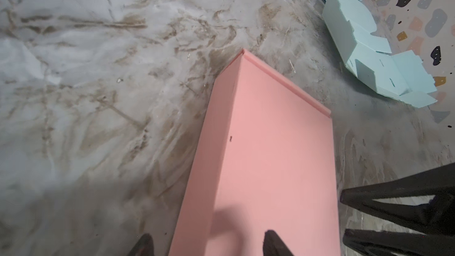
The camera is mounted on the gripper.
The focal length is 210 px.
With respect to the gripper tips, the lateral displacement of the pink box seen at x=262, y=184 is 3.3 cm right.
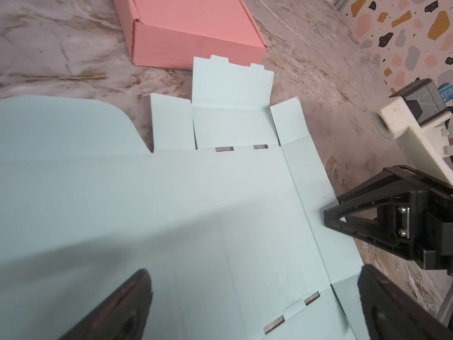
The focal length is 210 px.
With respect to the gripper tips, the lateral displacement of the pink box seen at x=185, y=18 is 6.5 cm left.
